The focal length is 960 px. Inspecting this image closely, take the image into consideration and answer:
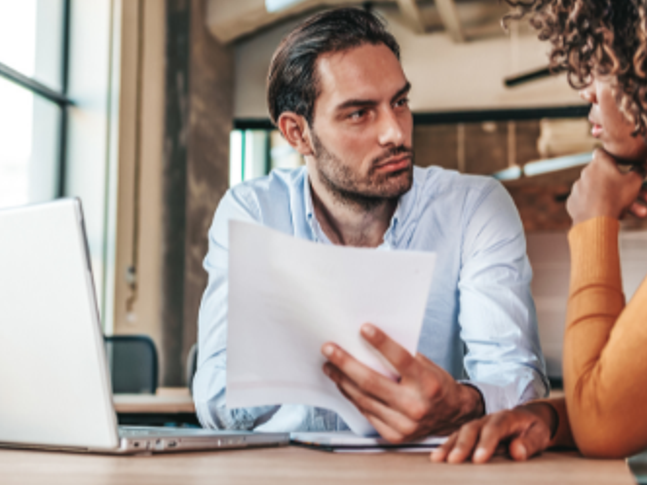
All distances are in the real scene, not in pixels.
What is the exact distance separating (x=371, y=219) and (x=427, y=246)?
27 centimetres

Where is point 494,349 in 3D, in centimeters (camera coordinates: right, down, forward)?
(30, 19, 168)

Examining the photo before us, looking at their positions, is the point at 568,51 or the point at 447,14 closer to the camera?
the point at 568,51

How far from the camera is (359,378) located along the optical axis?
121 centimetres

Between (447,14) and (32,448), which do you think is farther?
(447,14)

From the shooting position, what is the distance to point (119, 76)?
6.29m

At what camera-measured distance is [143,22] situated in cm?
659

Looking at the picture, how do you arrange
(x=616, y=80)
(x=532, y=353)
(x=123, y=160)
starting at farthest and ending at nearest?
(x=123, y=160) > (x=532, y=353) > (x=616, y=80)

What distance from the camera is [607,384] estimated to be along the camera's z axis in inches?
42.6

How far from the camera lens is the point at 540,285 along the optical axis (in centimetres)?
499

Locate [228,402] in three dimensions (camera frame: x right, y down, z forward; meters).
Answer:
(-0.11, 0.18, 1.09)

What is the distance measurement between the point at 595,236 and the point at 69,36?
224 inches

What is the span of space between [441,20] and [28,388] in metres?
7.17

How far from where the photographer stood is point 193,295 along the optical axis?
23.1 feet

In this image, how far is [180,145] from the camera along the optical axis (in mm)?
6924

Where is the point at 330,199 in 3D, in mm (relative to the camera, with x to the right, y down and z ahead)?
(16, -100, 2221)

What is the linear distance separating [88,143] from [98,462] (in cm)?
533

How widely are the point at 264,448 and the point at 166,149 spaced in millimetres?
5664

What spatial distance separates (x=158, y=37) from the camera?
6845 mm

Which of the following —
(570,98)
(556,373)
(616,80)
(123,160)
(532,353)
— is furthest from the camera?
(570,98)

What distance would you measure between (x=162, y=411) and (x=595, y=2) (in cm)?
182

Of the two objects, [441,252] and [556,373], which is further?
[556,373]

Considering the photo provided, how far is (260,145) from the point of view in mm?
8351
